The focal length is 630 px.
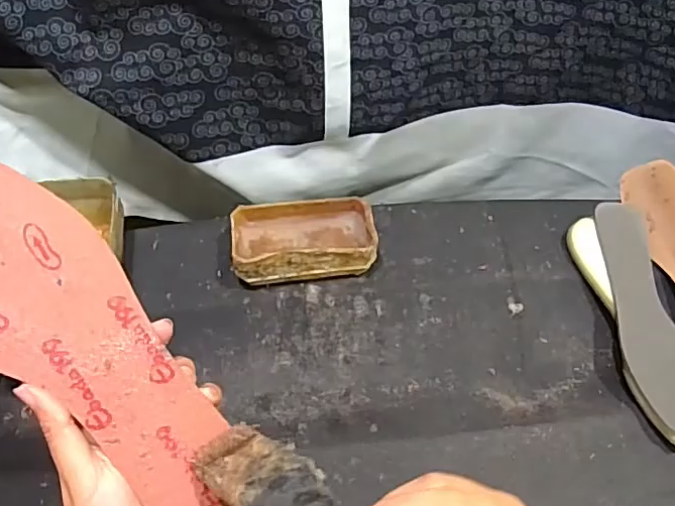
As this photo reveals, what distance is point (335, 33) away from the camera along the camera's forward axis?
2.036ft

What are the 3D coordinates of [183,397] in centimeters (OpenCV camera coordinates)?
(-7.4, 6.8, 28.6)

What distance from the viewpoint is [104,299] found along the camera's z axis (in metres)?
0.280

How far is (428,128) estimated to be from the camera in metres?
0.789

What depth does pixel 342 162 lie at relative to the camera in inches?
30.53

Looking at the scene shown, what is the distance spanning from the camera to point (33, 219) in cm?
27.5

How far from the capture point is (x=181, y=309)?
0.550 m

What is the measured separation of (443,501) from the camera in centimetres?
20.4

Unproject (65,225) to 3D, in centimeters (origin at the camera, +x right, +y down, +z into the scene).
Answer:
(-13.0, -1.7, 28.1)

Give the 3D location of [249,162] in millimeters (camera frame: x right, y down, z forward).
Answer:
(-102, -109, 734)

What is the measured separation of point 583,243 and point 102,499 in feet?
1.643

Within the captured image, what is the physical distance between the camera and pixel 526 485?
46.5cm

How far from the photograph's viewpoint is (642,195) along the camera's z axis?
0.621m
